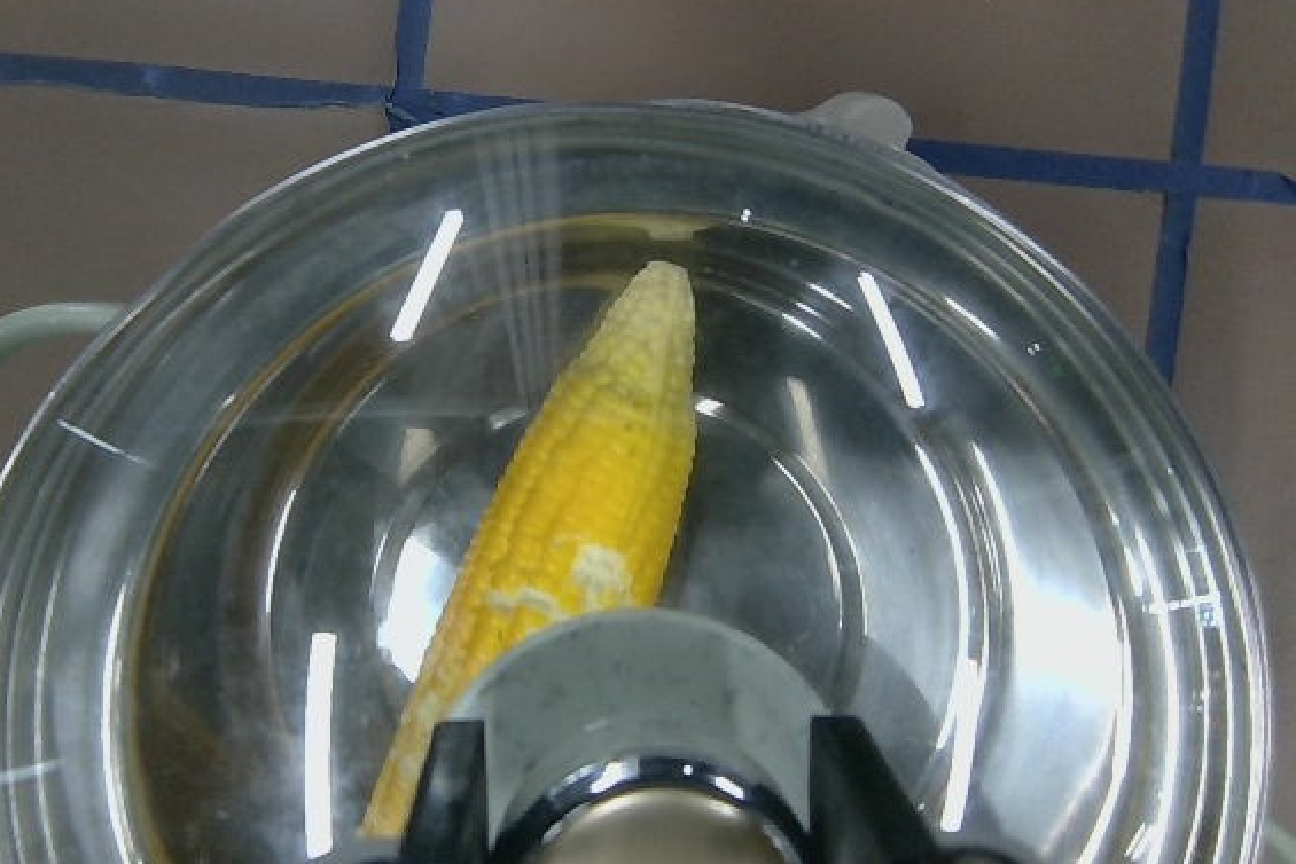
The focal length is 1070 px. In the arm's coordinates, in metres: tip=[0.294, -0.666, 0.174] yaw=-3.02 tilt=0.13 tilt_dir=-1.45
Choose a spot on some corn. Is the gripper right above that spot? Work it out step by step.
Corn: pixel (574, 539)
Where the gripper would land: (645, 775)
Offset right in the image ~ -0.010 m
Offset up in the image ~ 0.026 m
Image right, in the arm's axes = (cos(yaw), sin(yaw)) = (cos(-3.02), sin(-3.02)) = (-0.993, -0.121)
Image up, in the arm's axes = (-sin(yaw), cos(yaw)) = (0.121, -0.993)
Move = offset right * image right + offset up * image up = -0.010 * (-0.993, -0.121) + 0.026 * (0.121, -0.993) = (0.013, -0.025) m
New position = tip + move = (0.294, -0.666) + (0.013, -0.025) = (0.307, -0.691) m
Distance to move = sqrt(0.013**2 + (-0.025)**2) = 0.028 m
Lined up (within 0.02 m)? 0.028 >= 0.02, so no
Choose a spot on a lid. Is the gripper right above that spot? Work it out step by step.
Lid: pixel (953, 505)
Where the gripper would land: (645, 775)
Offset right in the image ~ 0.086 m
Offset up in the image ~ 0.029 m
Image right, in the arm's axes = (cos(yaw), sin(yaw)) = (cos(-3.02), sin(-3.02)) = (-0.993, -0.121)
Image up, in the arm's axes = (-sin(yaw), cos(yaw)) = (0.121, -0.993)
Move = offset right * image right + offset up * image up = 0.086 * (-0.993, -0.121) + 0.029 * (0.121, -0.993) = (-0.082, -0.039) m
New position = tip + move = (0.294, -0.666) + (-0.082, -0.039) = (0.212, -0.705) m
Distance to move = sqrt((-0.082)**2 + (-0.039)**2) = 0.091 m
Lined up (within 0.02 m)? 0.091 >= 0.02, so no
